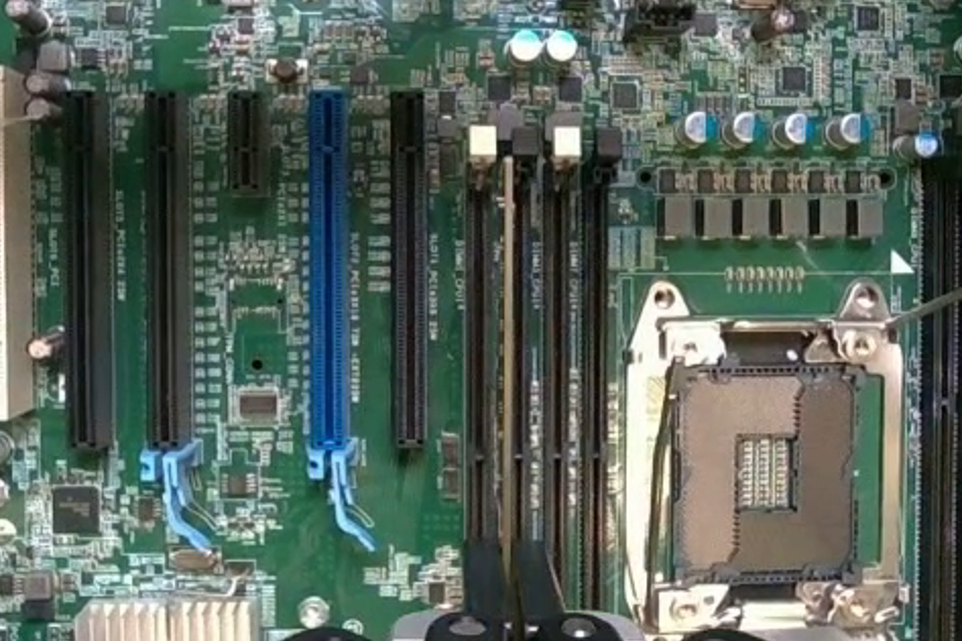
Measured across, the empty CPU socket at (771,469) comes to 1.9 in.
